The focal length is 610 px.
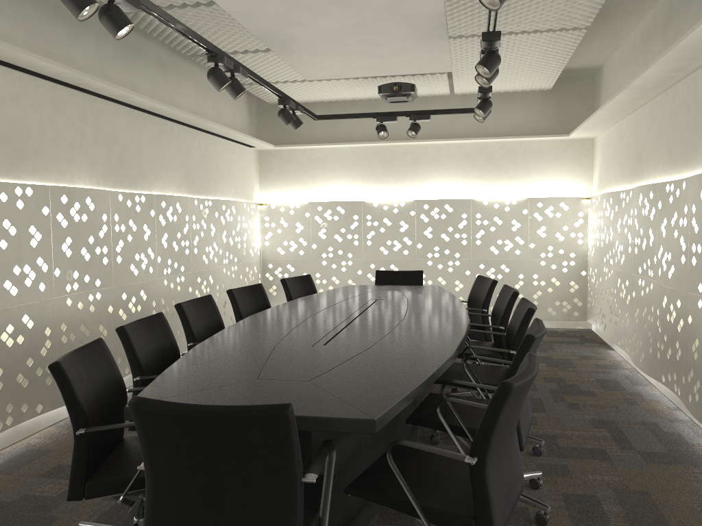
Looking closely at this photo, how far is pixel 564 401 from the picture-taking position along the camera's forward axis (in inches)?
155

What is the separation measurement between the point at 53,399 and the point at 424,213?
422cm

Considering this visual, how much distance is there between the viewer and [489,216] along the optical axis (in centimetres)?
651

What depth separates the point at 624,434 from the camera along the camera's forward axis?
3320mm

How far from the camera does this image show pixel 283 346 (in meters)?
2.56

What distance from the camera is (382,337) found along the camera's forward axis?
108 inches

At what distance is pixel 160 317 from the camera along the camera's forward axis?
9.50ft

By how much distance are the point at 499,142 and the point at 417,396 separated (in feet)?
16.9

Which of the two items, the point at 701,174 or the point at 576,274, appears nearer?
the point at 701,174

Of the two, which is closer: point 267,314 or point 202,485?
point 202,485

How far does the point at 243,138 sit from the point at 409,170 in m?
1.88

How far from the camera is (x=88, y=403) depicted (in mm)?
1991

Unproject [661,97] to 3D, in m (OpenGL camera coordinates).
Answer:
(2.11, 1.13, -4.14)

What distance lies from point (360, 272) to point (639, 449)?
4176mm

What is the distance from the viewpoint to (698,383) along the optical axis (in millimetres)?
3448

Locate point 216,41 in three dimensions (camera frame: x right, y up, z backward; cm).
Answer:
(-97, 160, -439)

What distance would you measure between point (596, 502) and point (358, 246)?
4533 mm

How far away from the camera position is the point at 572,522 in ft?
7.77

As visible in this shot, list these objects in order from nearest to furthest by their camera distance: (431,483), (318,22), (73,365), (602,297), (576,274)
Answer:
1. (431,483)
2. (73,365)
3. (318,22)
4. (602,297)
5. (576,274)

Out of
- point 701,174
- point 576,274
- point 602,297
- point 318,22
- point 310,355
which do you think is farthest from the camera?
point 576,274

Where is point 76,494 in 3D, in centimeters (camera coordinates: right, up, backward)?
(-86, -73, -191)

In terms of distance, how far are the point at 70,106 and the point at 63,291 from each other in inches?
45.2

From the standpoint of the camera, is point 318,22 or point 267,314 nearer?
point 318,22
